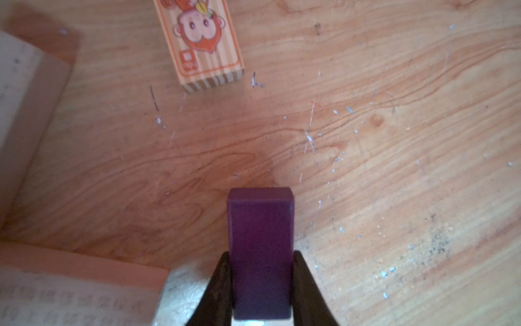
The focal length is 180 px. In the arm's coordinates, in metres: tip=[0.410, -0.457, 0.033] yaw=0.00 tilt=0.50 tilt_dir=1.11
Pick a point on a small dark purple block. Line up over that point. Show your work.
Small dark purple block: pixel (260, 239)
Spot straight below the gripper: (263, 260)
Offset right in the picture: about -0.004 m
Offset up in the picture: about 0.017 m
Picture right, in the arm's axes = (cos(yaw), sin(yaw)) = (cos(0.00), sin(0.00)) = (1.000, 0.000)
Picture up, in the arm's axes = (-sin(yaw), cos(yaw)) = (0.000, 1.000)
Move = offset right * picture right + offset up * picture up = -0.004 * (1.000, 0.000) + 0.017 * (0.000, 1.000) = (-0.004, 0.017) m
New position = tip + move = (0.410, -0.457) + (-0.004, 0.017) = (0.406, -0.440) m
Length of the move = sqrt((-0.004)^2 + 0.017^2) = 0.017 m
Lined up already (within 0.02 m)? 0.017 < 0.02, so yes
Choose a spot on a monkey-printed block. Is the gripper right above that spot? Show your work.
Monkey-printed block: pixel (202, 43)
Spot straight below the gripper: (263, 260)
Offset right in the picture: about -0.028 m
Offset up in the picture: about 0.098 m
Picture right, in the arm's axes = (cos(yaw), sin(yaw)) = (cos(0.00), sin(0.00)) = (1.000, 0.000)
Picture up, in the arm's axes = (-sin(yaw), cos(yaw)) = (0.000, 1.000)
Move = offset right * picture right + offset up * picture up = -0.028 * (1.000, 0.000) + 0.098 * (0.000, 1.000) = (-0.028, 0.098) m
New position = tip + move = (0.410, -0.457) + (-0.028, 0.098) = (0.382, -0.359) m
Length of the move = sqrt((-0.028)^2 + 0.098^2) = 0.102 m
Lined up (within 0.02 m)? 0.102 >= 0.02, so no
